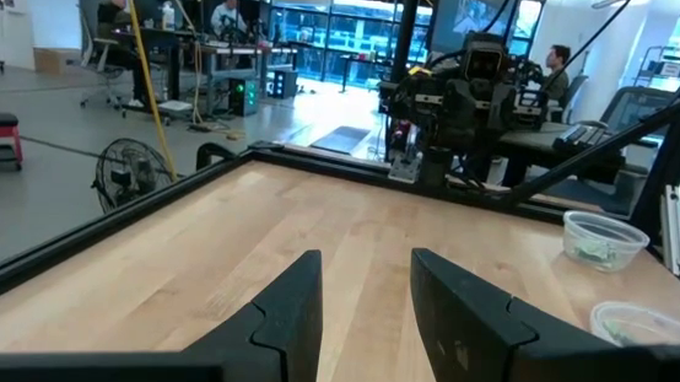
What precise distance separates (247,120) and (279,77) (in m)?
0.879

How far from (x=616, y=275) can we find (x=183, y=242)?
57.8 centimetres

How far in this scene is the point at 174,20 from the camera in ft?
14.256

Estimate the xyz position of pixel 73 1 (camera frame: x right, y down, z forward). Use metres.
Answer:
(-3.590, -2.540, 5.175)

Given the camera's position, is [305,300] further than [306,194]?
No

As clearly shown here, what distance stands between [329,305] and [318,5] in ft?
16.459

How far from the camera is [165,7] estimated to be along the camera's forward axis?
13.940 feet

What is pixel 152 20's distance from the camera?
14.055 ft

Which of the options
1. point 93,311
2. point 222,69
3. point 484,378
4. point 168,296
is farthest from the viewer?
point 222,69

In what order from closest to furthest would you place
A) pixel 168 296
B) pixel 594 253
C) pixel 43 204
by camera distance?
1. pixel 168 296
2. pixel 594 253
3. pixel 43 204

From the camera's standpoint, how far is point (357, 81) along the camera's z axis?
4.878 m

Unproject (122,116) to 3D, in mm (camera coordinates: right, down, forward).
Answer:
(-2470, -847, 4399)

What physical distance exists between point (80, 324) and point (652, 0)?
5576 millimetres

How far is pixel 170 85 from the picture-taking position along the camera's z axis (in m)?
4.579

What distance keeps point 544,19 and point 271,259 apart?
17.689ft

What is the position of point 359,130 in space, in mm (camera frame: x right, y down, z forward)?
(212, -689, 4582)

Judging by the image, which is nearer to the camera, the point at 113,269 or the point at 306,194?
the point at 113,269

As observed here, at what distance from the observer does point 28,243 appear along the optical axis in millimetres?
1897

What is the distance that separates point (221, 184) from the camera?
663 mm

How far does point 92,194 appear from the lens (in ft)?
8.218

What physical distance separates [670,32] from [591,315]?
5196 millimetres

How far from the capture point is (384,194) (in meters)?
0.734

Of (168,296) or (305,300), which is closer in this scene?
(305,300)
